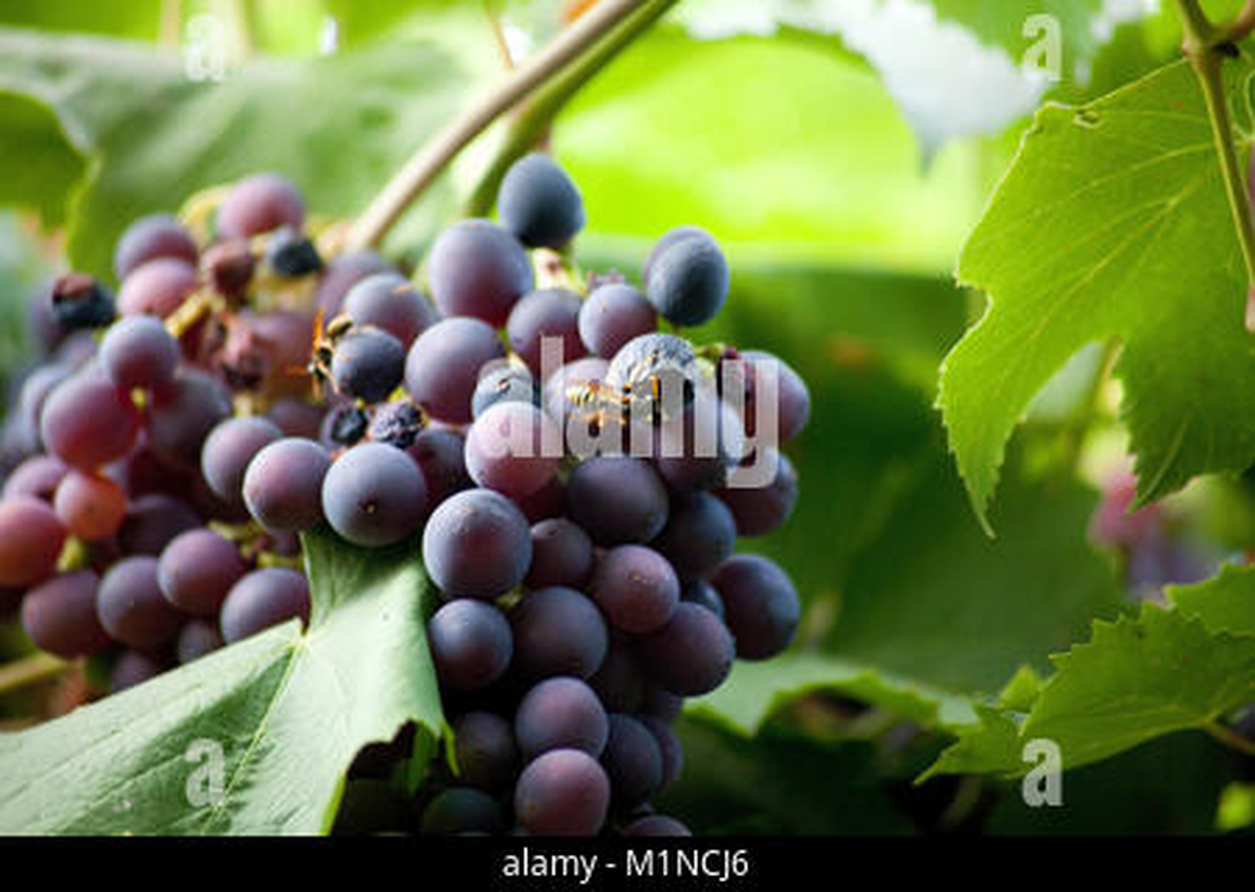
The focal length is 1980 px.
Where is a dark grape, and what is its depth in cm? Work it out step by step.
Position in the image: (478, 544)
Edge pixels: (425, 558), (528, 533)
Apparent span = √((528 − 425)² + (558 − 533)²) = 106 px
Real span ≈ 1.6 cm
Distance from the camera = focal length × real span / apparent span = 1980 × 1.6 / 106 = 29.9 cm
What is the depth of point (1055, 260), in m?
0.320
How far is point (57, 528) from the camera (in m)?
0.361
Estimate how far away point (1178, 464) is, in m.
0.333
